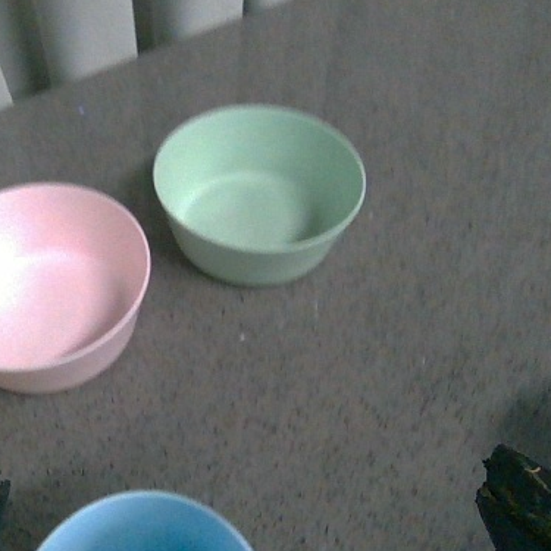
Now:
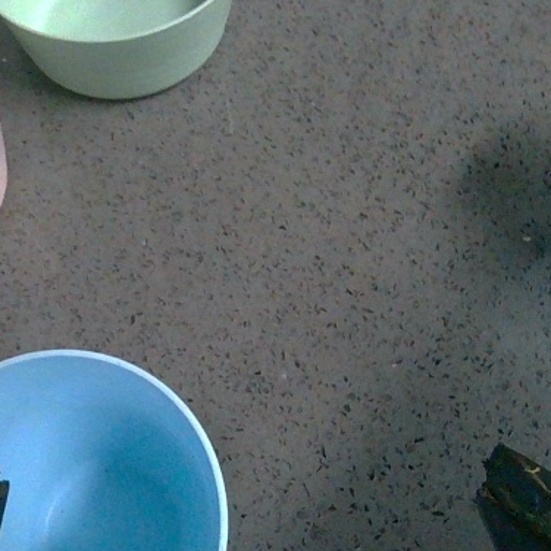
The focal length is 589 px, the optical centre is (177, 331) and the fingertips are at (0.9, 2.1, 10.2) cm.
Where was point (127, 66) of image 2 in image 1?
[246, 265]
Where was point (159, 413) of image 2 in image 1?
[222, 550]
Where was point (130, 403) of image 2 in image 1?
[198, 538]
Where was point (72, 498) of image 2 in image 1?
out of view
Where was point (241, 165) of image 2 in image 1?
[322, 360]
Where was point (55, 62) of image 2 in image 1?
[191, 246]
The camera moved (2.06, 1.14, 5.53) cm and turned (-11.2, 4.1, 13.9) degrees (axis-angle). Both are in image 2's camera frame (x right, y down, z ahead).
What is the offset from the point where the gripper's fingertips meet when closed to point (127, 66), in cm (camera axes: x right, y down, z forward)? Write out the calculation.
Same point in image 1: (246, 265)
Lens distortion: small
With the camera's turn undone = (246, 265) rotated by (11.2, -4.1, -13.9) degrees = (173, 136)
Shift in y = 136 - 66 = 70 px
Pixels from centre = 136 - 331 = -195 px
Depth = (focal length * move down - pixels from centre * move ahead) / shift = (589 * 1.14 - (-195) * 5.53) / 70 = (671.46 - (-1078.35)) / 70 = 1749.81 / 70 = 25.0 cm
Right of the camera = (x - centre x) * depth / focal length = (127 - 177) * 25.0 / 589 = -2.1 cm
Down from the camera = (y - centre y) * depth / focal length = (66 - 331) * 25.0 / 589 = -11.2 cm
Offset = (right, down, depth) - fingertips = (-2.1, -11.2, 25.0) - (0.9, 2.1, 10.2) = (-3.0, -13.3, 14.8) cm
Is that point where the fingertips would close? no
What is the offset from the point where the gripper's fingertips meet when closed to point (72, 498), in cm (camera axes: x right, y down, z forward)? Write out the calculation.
Same point in image 1: out of view, so can't triangulate
Estimated depth ~ 20.8 cm
Right of the camera = (x - centre x) * depth / focal length = (72 - 177) * 20.8 / 589 = -3.7 cm
Down from the camera = (y - centre y) * depth / focal length = (498 - 331) * 20.8 / 589 = 5.9 cm
Offset = (right, down, depth) - fingertips = (-3.7, 5.9, 20.8) - (0.9, 2.1, 10.2) = (-4.6, 3.8, 10.6) cm
Is that point where the fingertips would close? no
